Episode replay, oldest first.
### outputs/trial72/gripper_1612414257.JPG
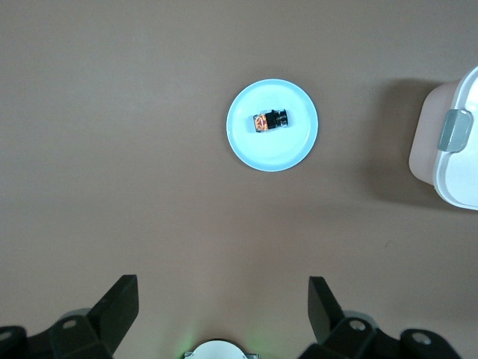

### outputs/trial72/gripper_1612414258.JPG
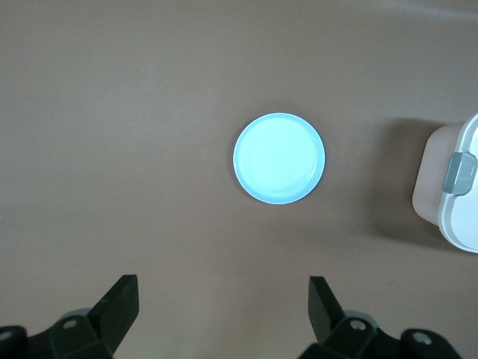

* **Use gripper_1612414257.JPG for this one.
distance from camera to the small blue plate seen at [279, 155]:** 61.5cm
